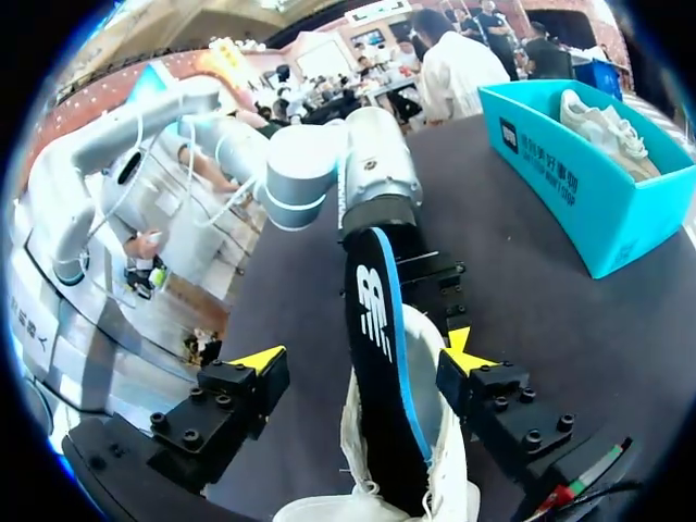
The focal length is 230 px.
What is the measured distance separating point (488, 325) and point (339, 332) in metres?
0.190

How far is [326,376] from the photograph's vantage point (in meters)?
0.268

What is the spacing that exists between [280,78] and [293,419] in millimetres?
3211

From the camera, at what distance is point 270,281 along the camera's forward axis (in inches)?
17.89

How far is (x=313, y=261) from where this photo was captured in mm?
421

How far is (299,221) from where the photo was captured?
356mm

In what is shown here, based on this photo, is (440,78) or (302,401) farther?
(440,78)

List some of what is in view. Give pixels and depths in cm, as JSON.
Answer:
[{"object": "insole", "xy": [381, 348], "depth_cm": 12.4}]

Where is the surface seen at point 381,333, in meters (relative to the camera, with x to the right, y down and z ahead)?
(0.010, 0.037, 0.124)

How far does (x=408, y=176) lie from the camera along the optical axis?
0.822 ft

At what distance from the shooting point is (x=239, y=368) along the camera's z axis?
77mm

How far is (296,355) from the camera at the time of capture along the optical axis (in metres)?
0.310

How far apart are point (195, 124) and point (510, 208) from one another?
25.11 inches

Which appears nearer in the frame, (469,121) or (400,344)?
(400,344)

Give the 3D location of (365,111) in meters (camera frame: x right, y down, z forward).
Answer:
(0.004, -0.248, 0.304)

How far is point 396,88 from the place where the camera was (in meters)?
1.731

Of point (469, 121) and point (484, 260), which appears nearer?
point (484, 260)

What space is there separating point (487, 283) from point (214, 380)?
27.3cm
